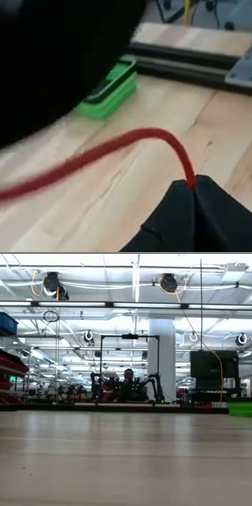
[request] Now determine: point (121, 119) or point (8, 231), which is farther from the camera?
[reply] Point (121, 119) is farther.
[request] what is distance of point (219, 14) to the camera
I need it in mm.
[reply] Roughly 2515 mm from the viewpoint.
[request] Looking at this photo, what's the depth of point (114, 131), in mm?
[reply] Maybe 568 mm.
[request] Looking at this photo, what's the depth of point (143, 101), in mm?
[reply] 610 mm.
